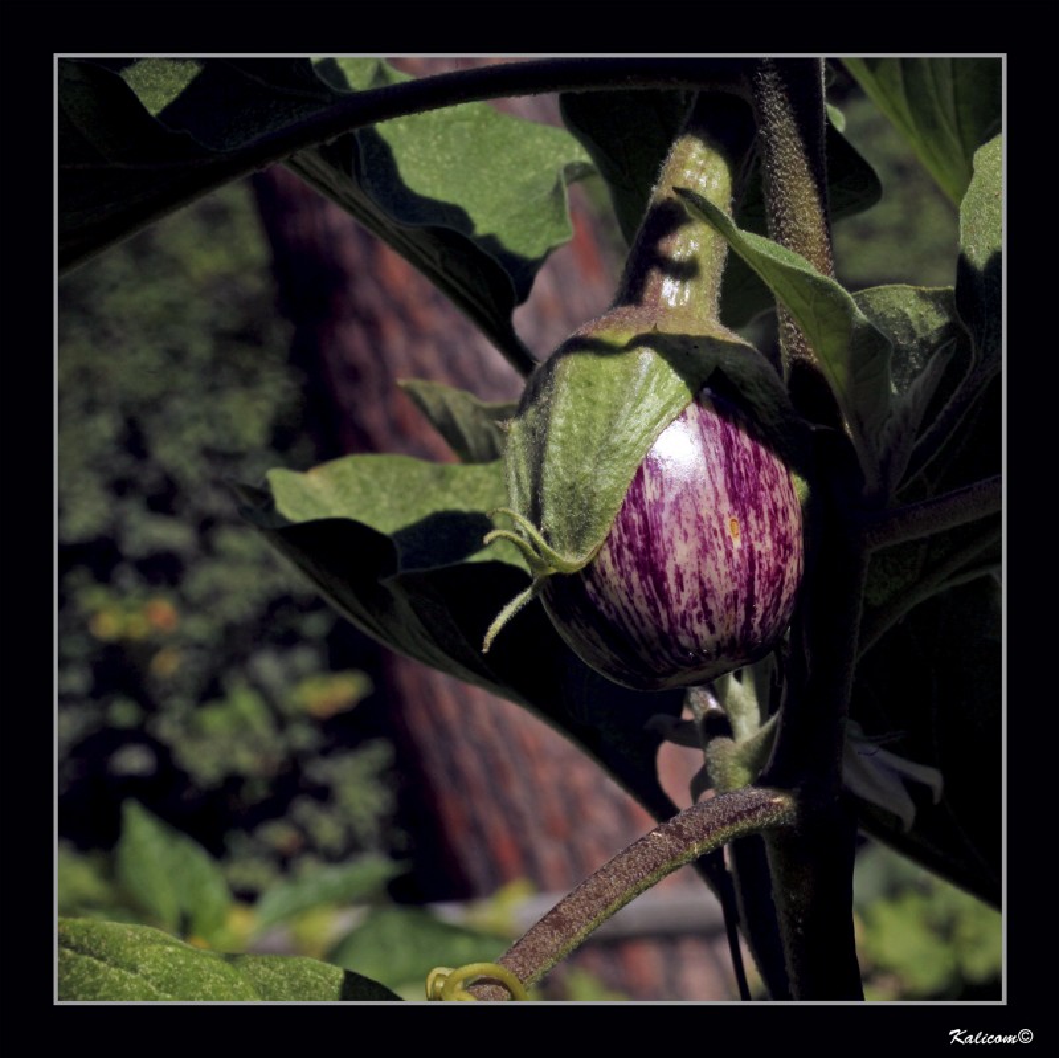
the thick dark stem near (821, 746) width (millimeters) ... 15
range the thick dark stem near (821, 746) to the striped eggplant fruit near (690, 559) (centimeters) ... 6.3
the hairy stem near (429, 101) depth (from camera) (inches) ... 22.0
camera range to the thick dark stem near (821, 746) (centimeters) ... 53.8
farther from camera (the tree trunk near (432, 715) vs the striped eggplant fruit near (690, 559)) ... tree trunk
